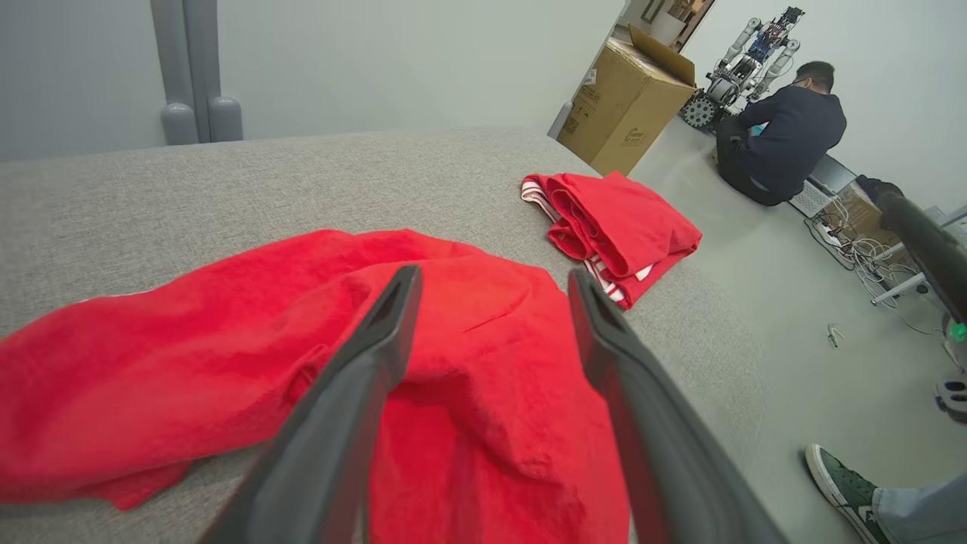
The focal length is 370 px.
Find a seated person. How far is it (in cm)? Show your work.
Pixel: (786, 143)
Edge pixels: (762, 99), (811, 173)
Span in the image = sqrt((811 - 762)**2 + (173 - 99)**2) = 89 px
Real span ~ 40.4 cm
Depth = focal length * real span / span in the image = 370 * 40.4 / 89 = 168.0 cm
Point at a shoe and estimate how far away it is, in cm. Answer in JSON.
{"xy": [838, 483], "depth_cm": 66.9}
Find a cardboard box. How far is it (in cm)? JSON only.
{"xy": [627, 106], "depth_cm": 95.1}
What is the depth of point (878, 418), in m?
0.95
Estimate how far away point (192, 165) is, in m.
0.23
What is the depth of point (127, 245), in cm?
17.9
